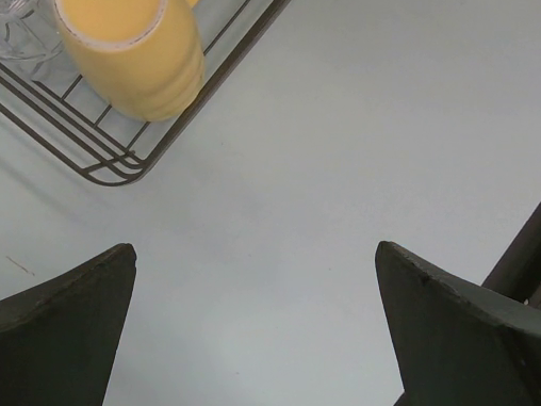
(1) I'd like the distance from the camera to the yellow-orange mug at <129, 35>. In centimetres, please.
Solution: It's roughly 21.2 centimetres from the lens.
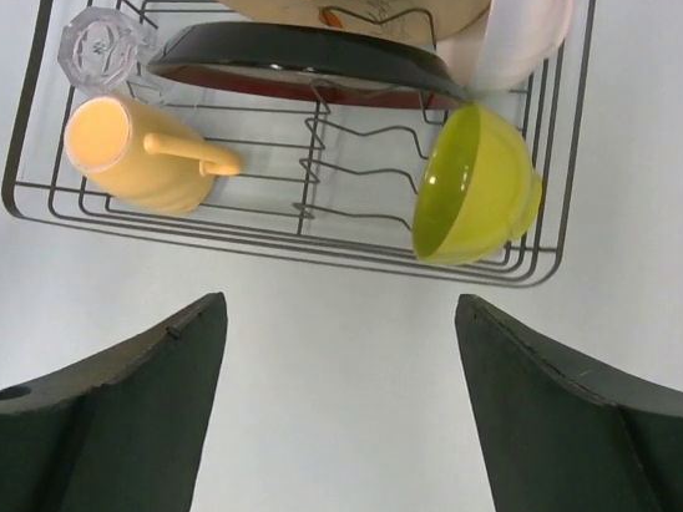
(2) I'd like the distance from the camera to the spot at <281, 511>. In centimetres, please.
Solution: It's roughly 41.9 centimetres from the lens.
